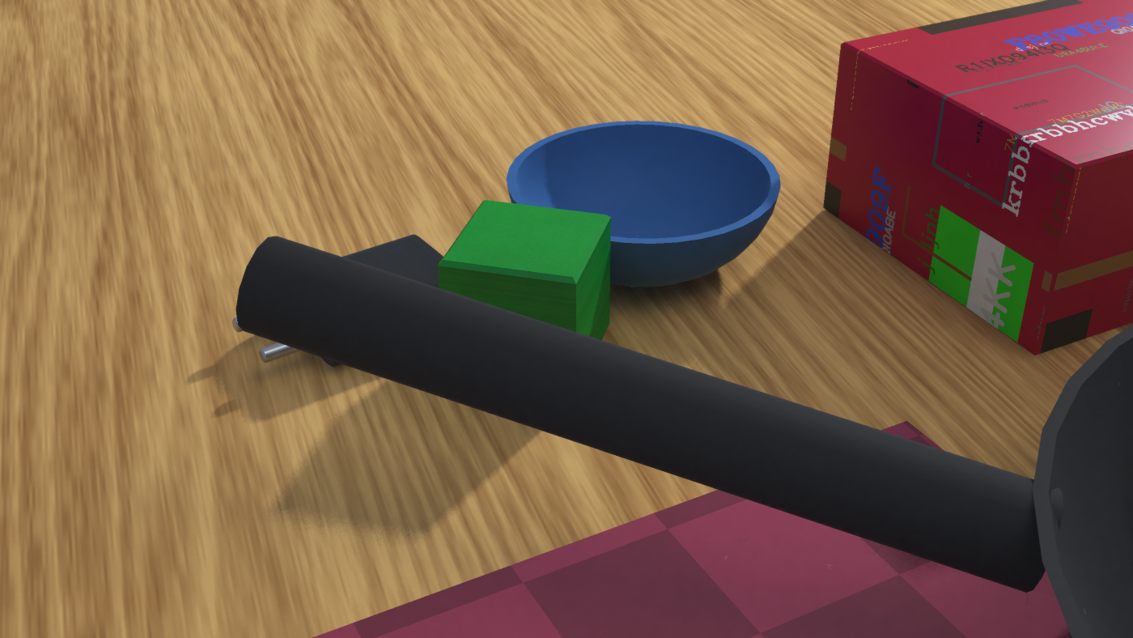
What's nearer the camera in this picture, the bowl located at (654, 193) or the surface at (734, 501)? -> The surface at (734, 501) is nearer.
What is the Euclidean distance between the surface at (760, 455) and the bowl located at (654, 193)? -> Best guess: 0.202 m.
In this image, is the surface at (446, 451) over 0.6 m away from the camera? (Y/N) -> N
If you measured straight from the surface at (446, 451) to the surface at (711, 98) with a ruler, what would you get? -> Close to 0.247 m.
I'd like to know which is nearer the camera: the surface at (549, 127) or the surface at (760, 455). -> The surface at (760, 455) is closer.
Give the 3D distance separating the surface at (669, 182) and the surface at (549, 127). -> About 0.082 m.
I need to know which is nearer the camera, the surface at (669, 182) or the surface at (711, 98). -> The nearer one is the surface at (669, 182).
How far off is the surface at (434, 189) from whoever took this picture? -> Depth: 0.477 m.
